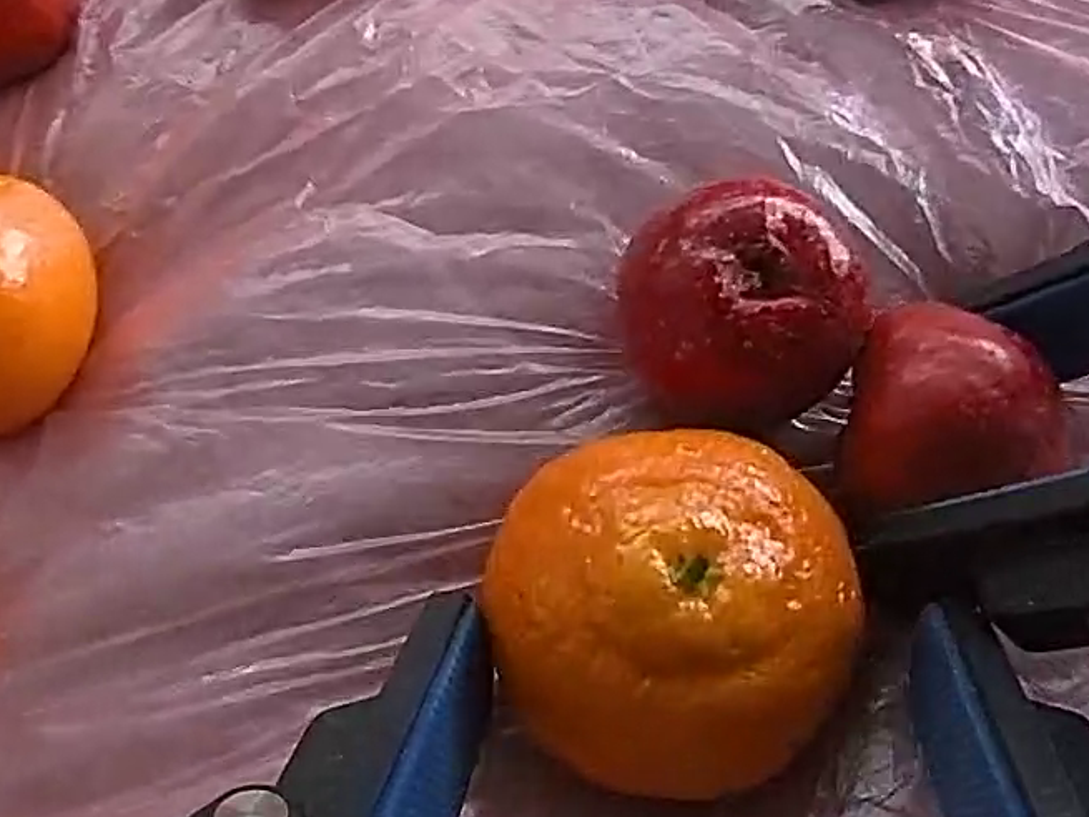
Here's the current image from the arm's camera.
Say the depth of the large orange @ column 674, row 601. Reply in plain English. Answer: Measured from the camera, the large orange @ column 674, row 601 is 9.8 cm away.
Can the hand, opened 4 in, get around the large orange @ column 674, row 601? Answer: Yes
